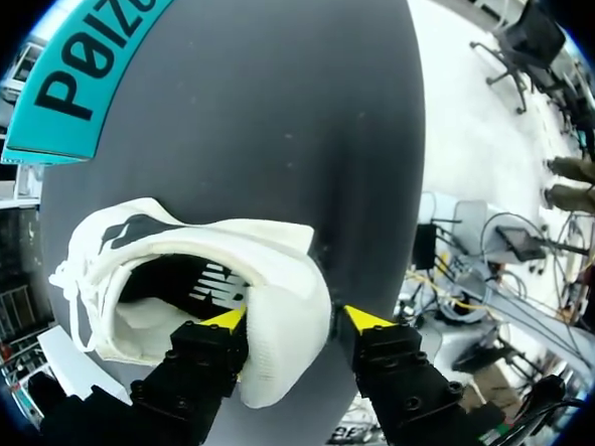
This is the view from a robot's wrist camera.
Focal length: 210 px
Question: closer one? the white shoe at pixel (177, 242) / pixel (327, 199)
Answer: The white shoe at pixel (177, 242)

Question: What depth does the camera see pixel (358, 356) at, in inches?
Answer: Roughly 2.9 inches

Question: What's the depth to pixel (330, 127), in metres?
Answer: Roughly 0.164 metres

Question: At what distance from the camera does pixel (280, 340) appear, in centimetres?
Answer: Roughly 7.7 centimetres

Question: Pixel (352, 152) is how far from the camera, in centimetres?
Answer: Roughly 16.4 centimetres

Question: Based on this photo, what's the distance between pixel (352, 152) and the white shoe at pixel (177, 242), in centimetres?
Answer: Roughly 14.3 centimetres

